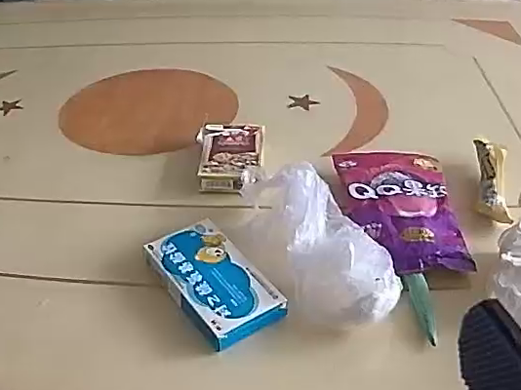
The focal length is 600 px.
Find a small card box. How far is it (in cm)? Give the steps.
Location: (229, 156)
Edge pixels: (199, 157), (263, 159)
Apparent span = sqrt((263 - 199)**2 + (159 - 157)**2) = 64 px
Real span ~ 6.1 cm
Depth = focal length * real span / apparent span = 600 * 6.1 / 64 = 57.2 cm
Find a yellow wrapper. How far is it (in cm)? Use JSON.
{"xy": [490, 178], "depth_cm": 51.1}
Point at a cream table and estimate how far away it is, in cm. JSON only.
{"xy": [127, 359], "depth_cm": 40.5}
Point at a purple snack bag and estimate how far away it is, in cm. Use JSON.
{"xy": [402, 210], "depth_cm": 48.6}
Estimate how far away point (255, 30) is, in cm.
87.0
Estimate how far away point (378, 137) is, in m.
0.624
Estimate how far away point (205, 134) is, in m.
0.610
